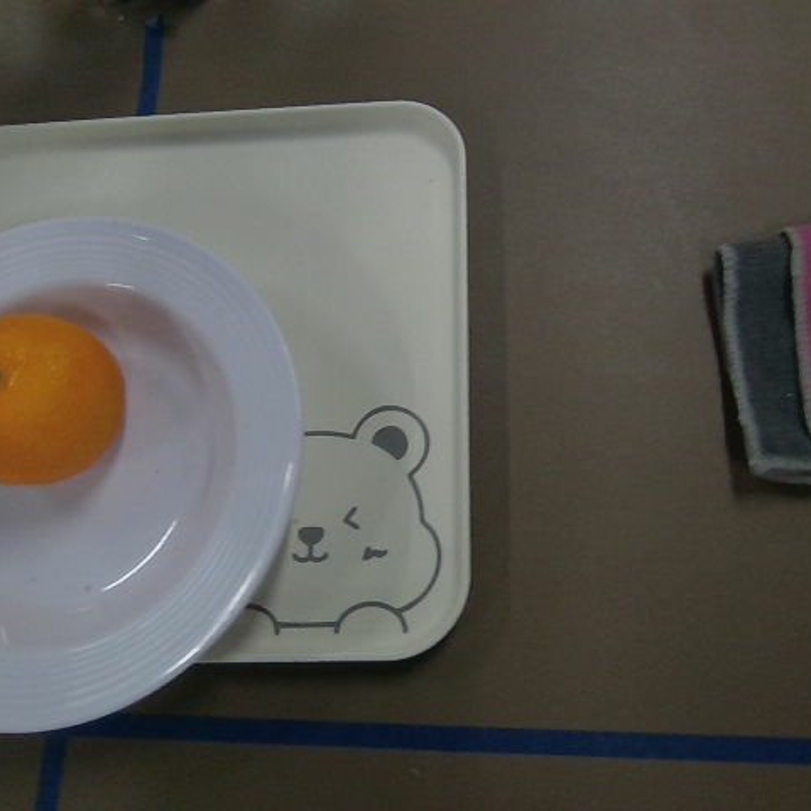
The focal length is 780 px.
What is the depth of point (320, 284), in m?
0.38
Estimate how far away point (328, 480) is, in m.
0.35
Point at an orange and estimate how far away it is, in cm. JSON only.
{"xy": [29, 392], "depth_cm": 31.2}
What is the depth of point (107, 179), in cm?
40.4
